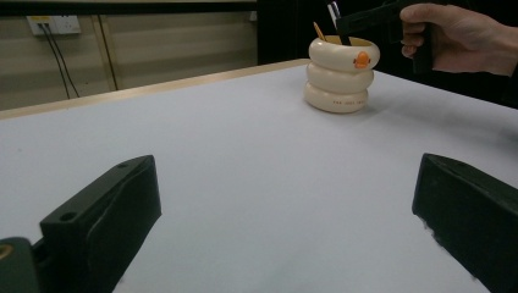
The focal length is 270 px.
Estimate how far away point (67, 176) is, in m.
0.251
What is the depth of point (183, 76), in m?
1.621
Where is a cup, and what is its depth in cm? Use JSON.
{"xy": [339, 70], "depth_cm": 36.9}
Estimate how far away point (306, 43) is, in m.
1.480
